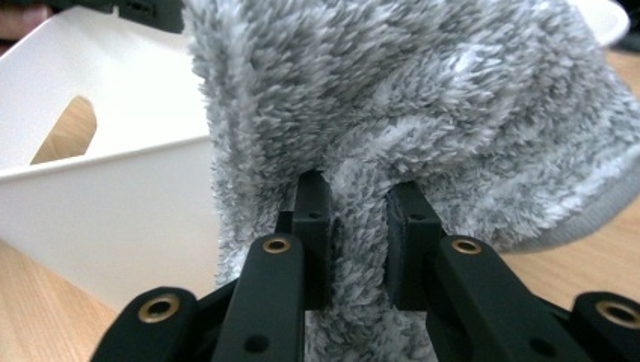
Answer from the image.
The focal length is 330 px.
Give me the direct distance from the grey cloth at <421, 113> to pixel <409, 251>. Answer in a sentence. The straight-line distance between the grey cloth at <421, 113> and pixel <409, 251> is 3.3 centimetres.
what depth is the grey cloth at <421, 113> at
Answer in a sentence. The z-distance from the camera to the grey cloth at <421, 113> is 8.0 centimetres.
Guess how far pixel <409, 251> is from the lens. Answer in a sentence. As far as I can tell, pixel <409, 251> is 7.5 centimetres from the camera.
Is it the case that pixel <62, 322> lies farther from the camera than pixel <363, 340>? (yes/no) Yes
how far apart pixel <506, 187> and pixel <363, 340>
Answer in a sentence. Pixel <363, 340> lies at a distance from pixel <506, 187> of about 5.8 centimetres.
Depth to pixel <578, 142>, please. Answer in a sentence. As far as I can tell, pixel <578, 142> is 8.9 centimetres from the camera.
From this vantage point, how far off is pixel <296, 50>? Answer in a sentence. As far as I can tell, pixel <296, 50> is 6.8 centimetres from the camera.
